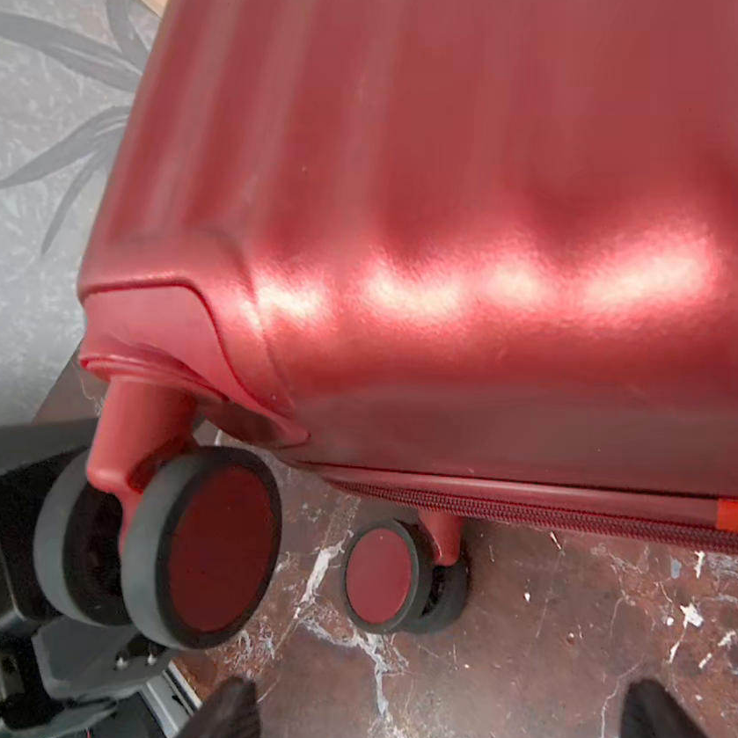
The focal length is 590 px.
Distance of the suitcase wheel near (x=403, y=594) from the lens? 30.7 cm, roughly.
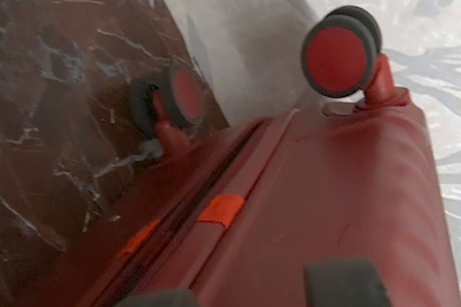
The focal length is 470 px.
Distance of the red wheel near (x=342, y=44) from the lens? 31.6 cm, roughly.
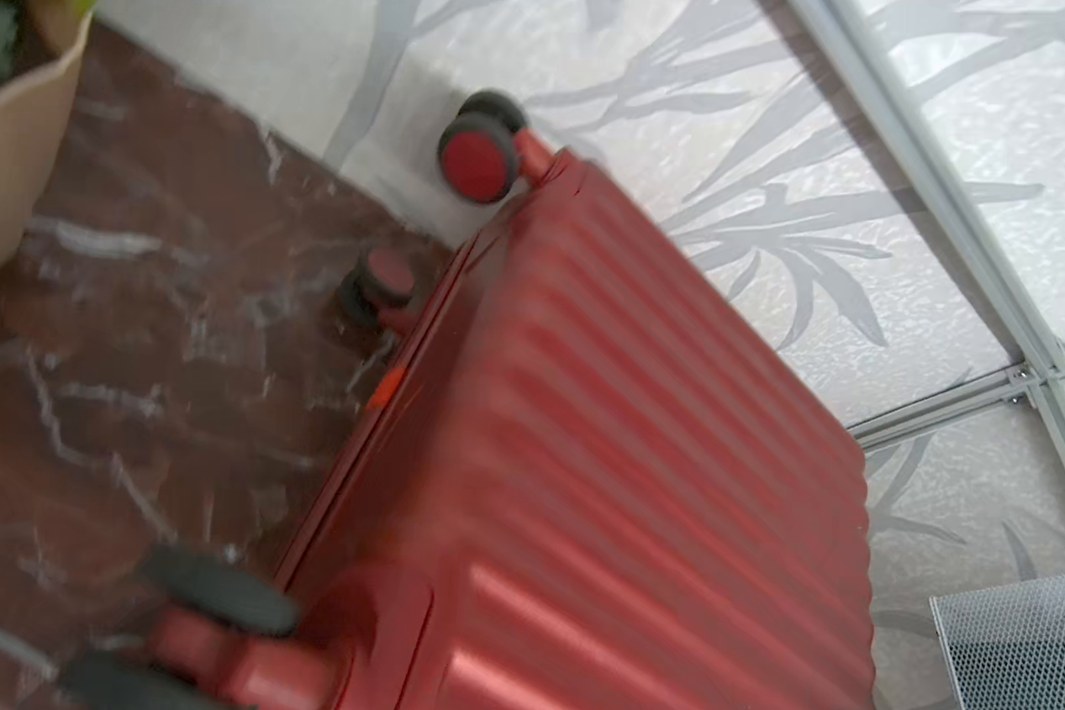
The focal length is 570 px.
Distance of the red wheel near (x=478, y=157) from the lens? 36.2 cm, roughly.
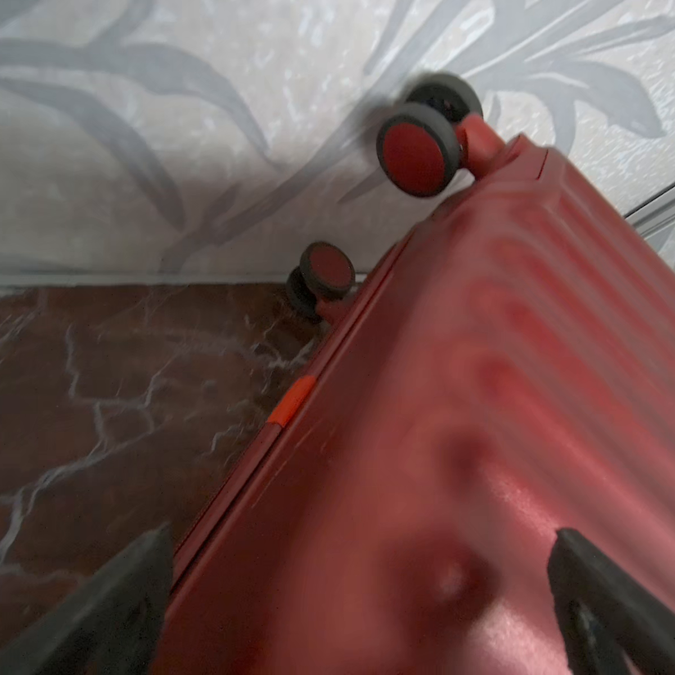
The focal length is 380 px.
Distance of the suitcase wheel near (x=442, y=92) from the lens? 25.1 cm, roughly.
